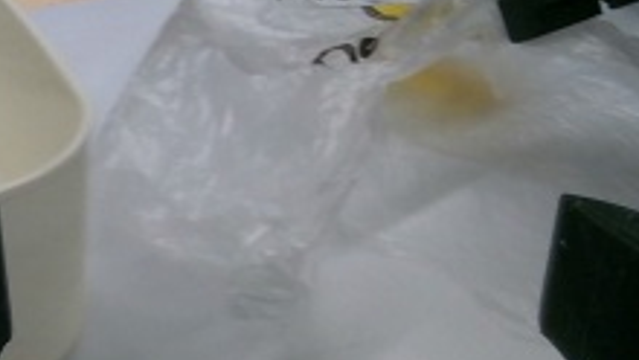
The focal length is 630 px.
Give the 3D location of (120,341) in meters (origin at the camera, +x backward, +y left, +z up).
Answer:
(-0.225, 0.074, -0.060)

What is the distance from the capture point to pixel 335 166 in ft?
1.095

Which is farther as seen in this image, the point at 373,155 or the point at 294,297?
the point at 373,155

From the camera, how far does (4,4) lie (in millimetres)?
222

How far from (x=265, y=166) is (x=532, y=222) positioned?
0.434 ft

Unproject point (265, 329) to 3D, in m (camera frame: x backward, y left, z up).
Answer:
(-0.243, 0.022, -0.058)

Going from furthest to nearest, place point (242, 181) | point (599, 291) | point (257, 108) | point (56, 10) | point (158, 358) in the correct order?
point (56, 10) > point (257, 108) > point (242, 181) > point (158, 358) > point (599, 291)

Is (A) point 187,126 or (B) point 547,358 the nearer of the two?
(B) point 547,358

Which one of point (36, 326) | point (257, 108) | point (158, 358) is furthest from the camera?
point (257, 108)

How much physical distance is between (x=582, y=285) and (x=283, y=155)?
244mm

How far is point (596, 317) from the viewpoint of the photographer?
0.315ft

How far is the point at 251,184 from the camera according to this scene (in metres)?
0.311

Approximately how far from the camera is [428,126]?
38.1 cm

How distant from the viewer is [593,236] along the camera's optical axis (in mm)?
96

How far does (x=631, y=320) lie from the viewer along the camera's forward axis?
0.089m

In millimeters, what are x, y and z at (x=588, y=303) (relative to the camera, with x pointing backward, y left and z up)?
(-98, -38, -18)

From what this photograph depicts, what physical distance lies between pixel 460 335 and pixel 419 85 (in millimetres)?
193

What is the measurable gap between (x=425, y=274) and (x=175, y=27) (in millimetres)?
247

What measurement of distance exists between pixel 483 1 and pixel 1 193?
25.3 cm

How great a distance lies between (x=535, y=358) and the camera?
0.259 m

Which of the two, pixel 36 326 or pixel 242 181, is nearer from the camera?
pixel 36 326

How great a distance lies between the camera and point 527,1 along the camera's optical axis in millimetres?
313

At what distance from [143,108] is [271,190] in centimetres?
9.4
